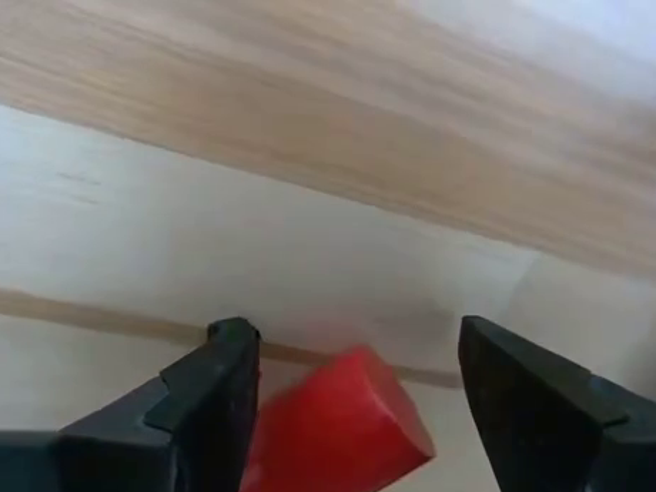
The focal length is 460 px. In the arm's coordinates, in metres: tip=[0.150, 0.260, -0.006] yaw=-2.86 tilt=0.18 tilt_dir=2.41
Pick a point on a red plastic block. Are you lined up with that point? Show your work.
Red plastic block: at (335, 429)
Going straight down, the gripper lands at: (355, 332)
Error right in the image ≈ -0.008 m
Error up in the image ≈ -0.008 m
Image right, in the arm's axes = (cos(yaw), sin(yaw)) = (cos(-2.86), sin(-2.86)) = (-0.961, -0.278)
Image up, in the arm's axes = (-sin(yaw), cos(yaw)) = (0.278, -0.961)
Move = error right * image right + error up * image up = -0.008 * (-0.961, -0.278) + (-0.008) * (0.278, -0.961) = (0.005, 0.010) m
New position = tip + move = (0.150, 0.260) + (0.005, 0.010) = (0.155, 0.270) m
Distance to move = sqrt(0.005^2 + 0.010^2) = 0.011 m
Lined up (within 0.02 m)? 0.011 < 0.02, so yes
